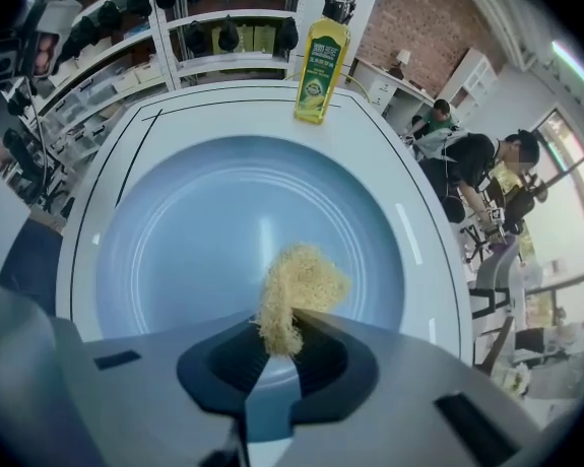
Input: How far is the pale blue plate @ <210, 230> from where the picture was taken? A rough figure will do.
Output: 5 in
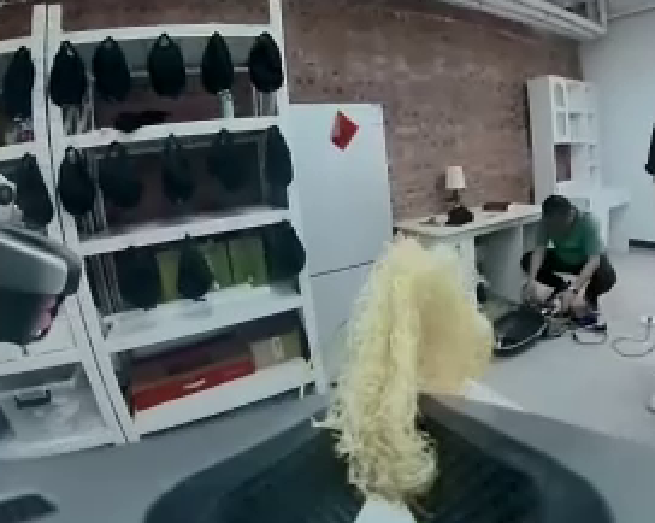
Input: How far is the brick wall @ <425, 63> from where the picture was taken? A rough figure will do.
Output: 96 in
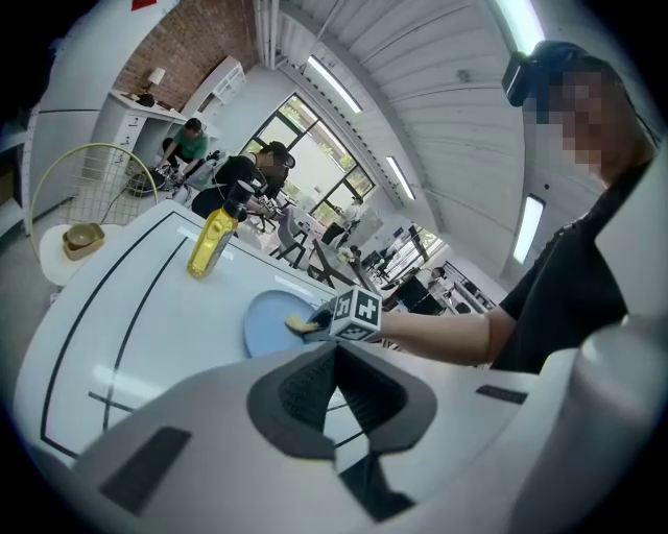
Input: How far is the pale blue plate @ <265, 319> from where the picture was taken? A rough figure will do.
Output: 13 in
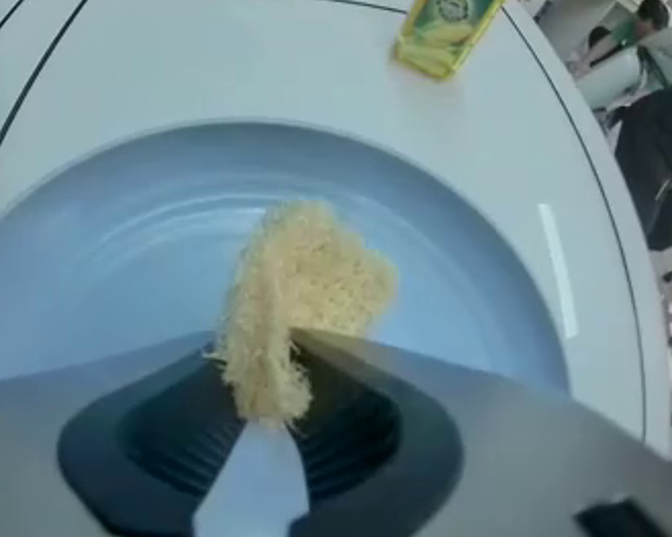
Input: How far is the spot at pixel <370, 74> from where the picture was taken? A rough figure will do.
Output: 7 in
